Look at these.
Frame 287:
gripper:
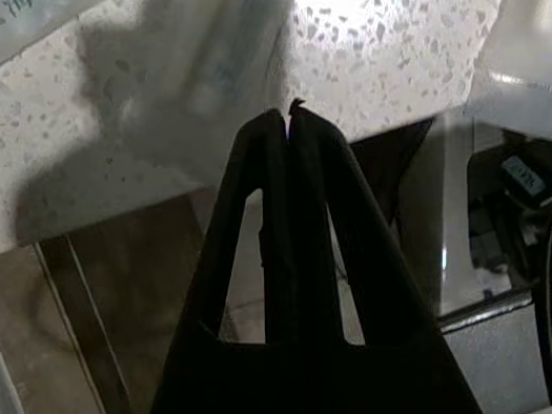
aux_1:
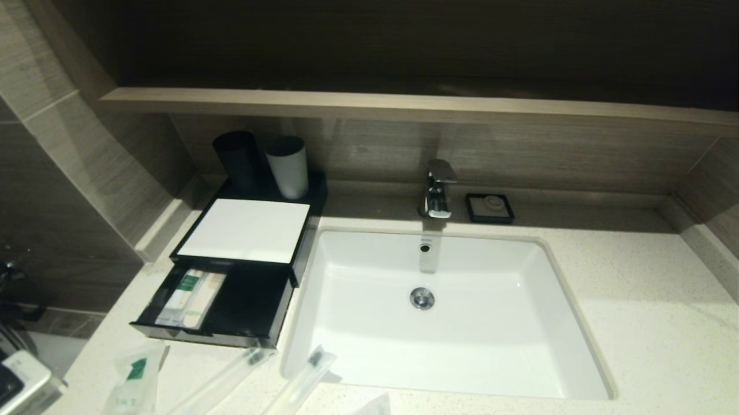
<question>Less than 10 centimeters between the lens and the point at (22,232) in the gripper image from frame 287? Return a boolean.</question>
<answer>False</answer>
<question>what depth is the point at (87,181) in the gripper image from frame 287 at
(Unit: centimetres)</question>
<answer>24 centimeters</answer>
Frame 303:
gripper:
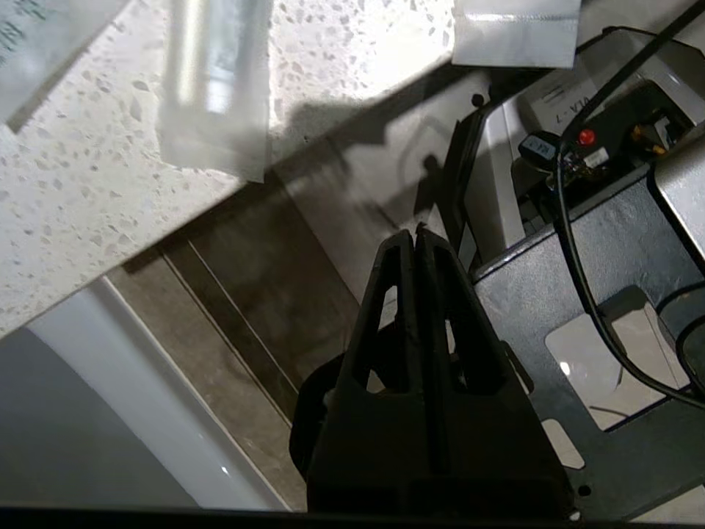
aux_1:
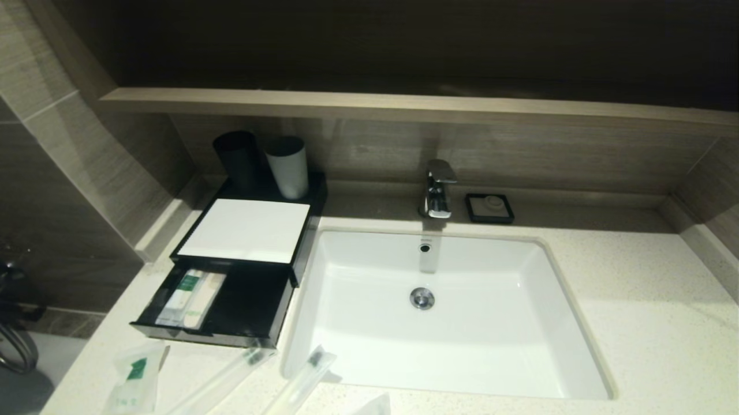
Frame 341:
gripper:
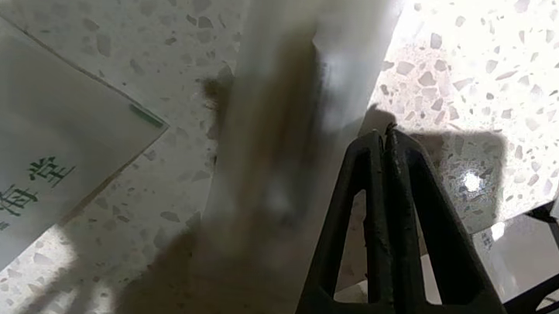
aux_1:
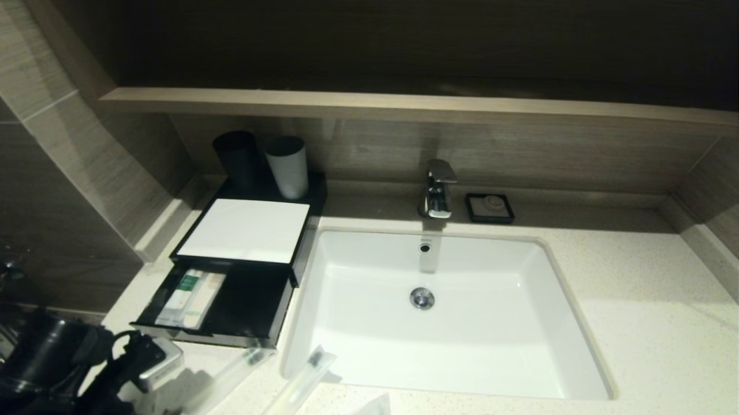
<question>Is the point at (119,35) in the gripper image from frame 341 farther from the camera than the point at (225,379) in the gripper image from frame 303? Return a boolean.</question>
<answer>False</answer>
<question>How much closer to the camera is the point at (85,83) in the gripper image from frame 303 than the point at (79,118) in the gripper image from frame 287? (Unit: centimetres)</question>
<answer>5 centimeters</answer>
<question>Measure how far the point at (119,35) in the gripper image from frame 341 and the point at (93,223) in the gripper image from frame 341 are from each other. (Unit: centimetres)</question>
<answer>6 centimeters</answer>
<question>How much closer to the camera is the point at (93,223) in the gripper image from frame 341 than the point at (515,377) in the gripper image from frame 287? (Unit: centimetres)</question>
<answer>14 centimeters</answer>
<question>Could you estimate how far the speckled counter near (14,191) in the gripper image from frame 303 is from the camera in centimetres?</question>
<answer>19 centimeters</answer>
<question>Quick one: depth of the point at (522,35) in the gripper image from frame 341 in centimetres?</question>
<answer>13 centimeters</answer>
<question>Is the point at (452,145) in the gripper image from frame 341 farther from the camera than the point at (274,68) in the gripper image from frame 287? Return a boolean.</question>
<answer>False</answer>
